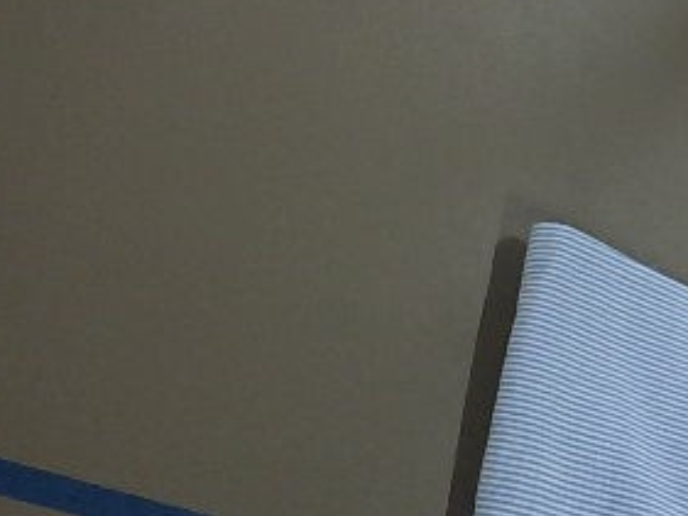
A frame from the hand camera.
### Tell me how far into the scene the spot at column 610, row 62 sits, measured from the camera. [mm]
About 483 millimeters from the camera.

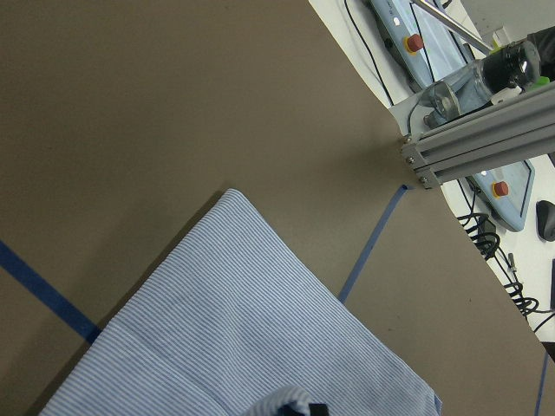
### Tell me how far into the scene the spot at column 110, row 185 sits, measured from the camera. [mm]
About 285 millimeters from the camera.

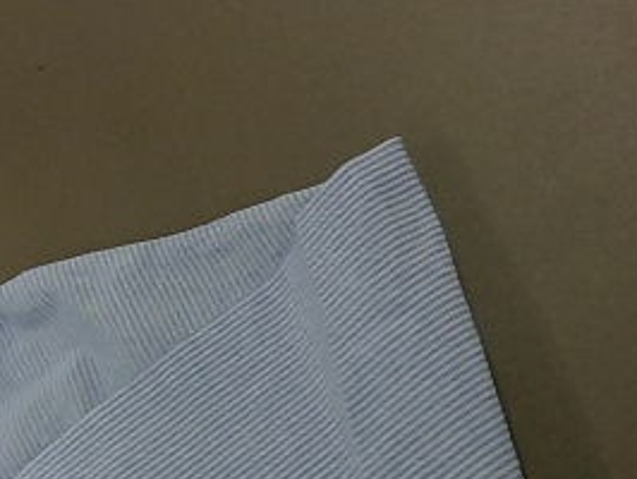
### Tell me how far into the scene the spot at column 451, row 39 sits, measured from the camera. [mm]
About 378 millimeters from the camera.

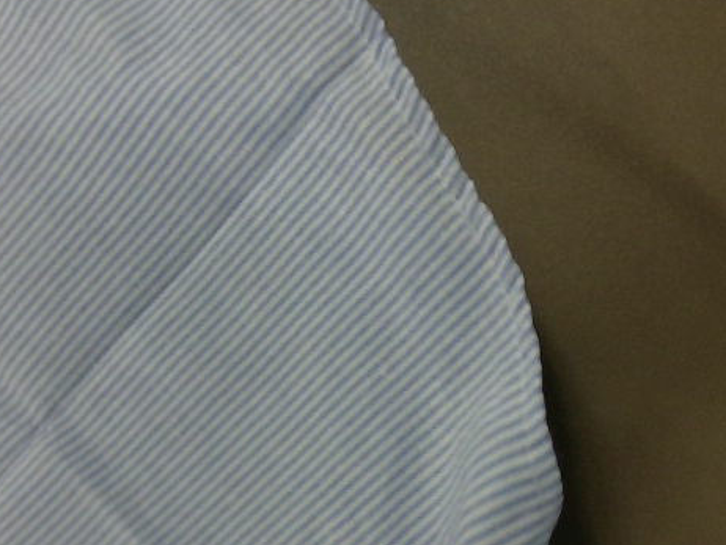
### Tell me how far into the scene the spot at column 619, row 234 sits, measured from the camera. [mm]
About 168 millimeters from the camera.

